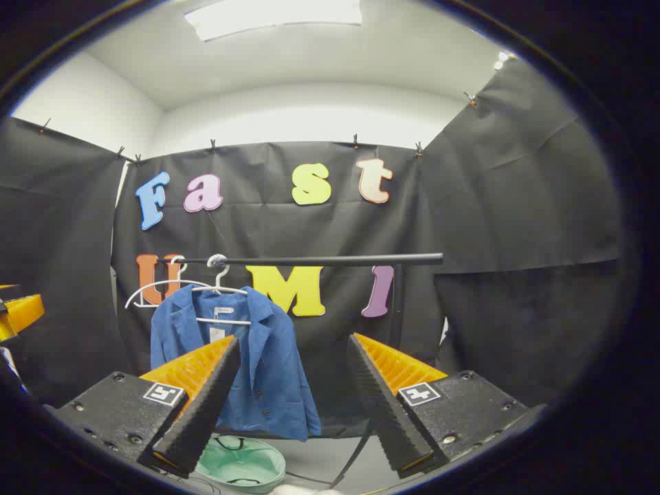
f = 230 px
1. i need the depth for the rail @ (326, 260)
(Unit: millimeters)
Approximately 367 millimeters.
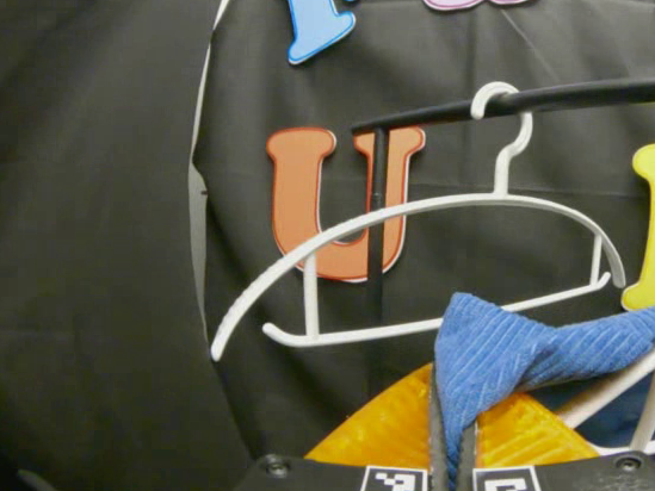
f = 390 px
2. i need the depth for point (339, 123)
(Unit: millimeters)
Approximately 628 millimeters.
